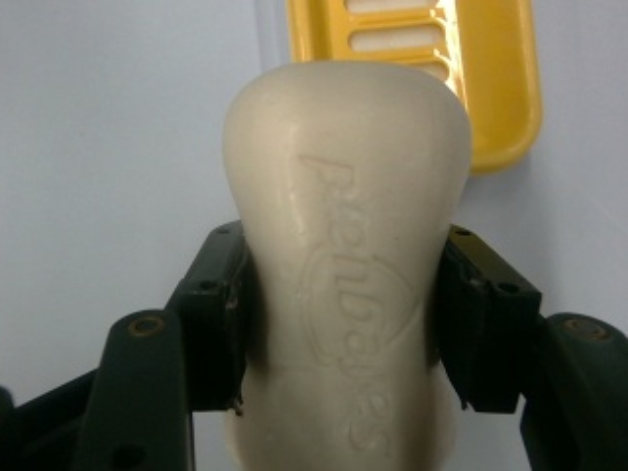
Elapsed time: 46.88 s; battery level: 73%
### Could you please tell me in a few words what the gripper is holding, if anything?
A cream bar of soap.

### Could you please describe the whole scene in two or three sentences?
A dark gripper is holding a cream-coloured bar of soap with raised or engraved lettering on its face. Behind it, a yellow dish with slots in its base rests on a plain, pale surface.

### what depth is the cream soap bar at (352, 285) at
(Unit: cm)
7

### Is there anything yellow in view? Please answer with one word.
Yes

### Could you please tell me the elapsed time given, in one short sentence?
The elapsed time is 46.88 s.

